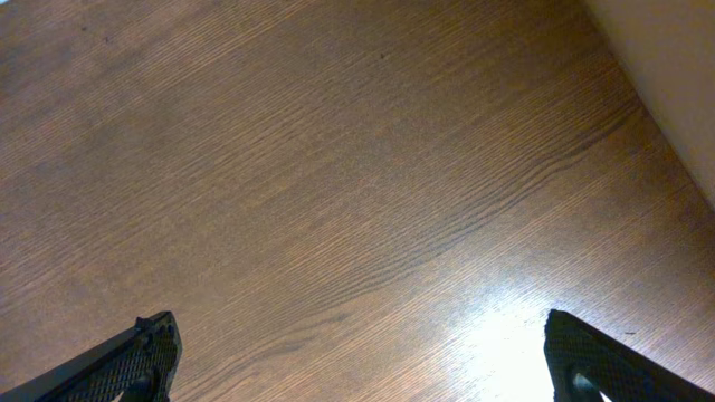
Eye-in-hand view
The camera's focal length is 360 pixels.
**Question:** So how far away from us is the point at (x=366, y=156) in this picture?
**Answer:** Roughly 35.0 cm

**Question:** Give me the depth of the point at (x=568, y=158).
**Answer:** Roughly 36.3 cm

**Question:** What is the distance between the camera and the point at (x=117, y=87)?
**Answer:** Roughly 33.9 cm

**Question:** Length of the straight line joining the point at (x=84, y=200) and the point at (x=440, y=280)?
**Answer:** Roughly 34.1 cm

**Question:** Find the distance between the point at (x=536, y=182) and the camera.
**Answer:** Roughly 36.0 cm

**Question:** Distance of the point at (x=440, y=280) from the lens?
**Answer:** Roughly 34.8 cm

